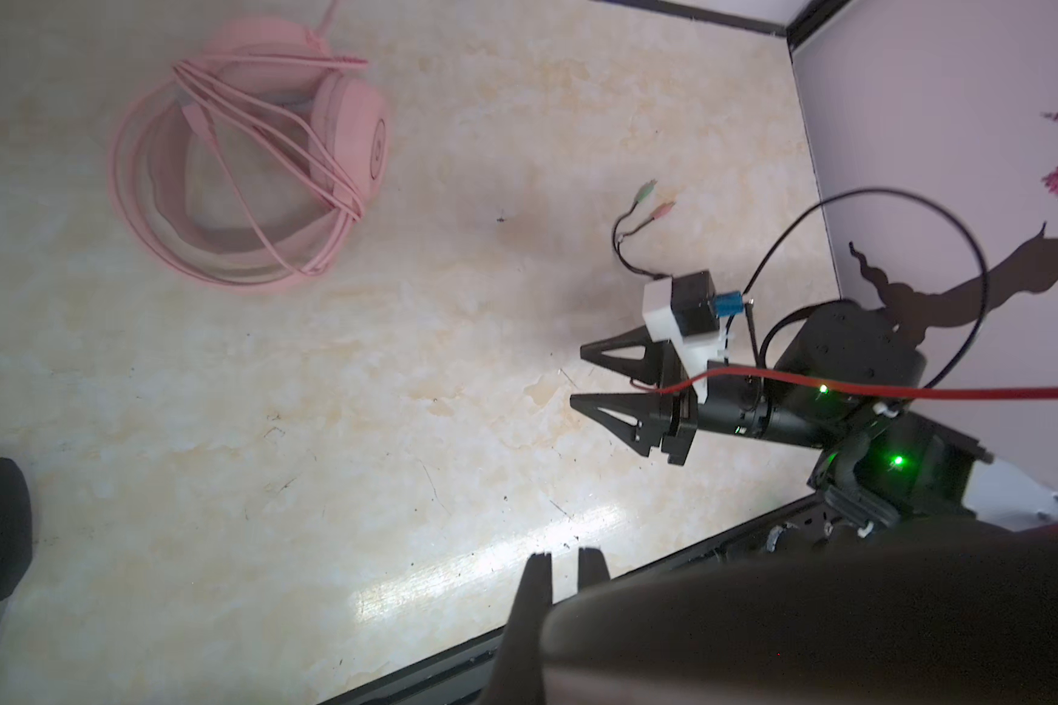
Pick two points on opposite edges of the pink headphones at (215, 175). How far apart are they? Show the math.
Actual size ≈ 24.3 cm
Opposite edges: (123, 218), (382, 99)
Size in pixels = √((382 − 123)² + (218 − 99)²) = 285 px
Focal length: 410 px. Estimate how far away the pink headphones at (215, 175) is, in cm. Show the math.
Distance from the camera = focal length × actual size / size in pixels = 410 × 24.3 / 285 = 35.0 cm
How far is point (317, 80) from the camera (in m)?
0.339
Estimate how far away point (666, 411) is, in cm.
31.4
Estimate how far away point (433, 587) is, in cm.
40.8
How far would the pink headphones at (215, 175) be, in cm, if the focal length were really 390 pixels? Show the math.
Distance from the camera = focal length × actual size / size in pixels = 390 × 24.3 / 285 = 33.3 cm
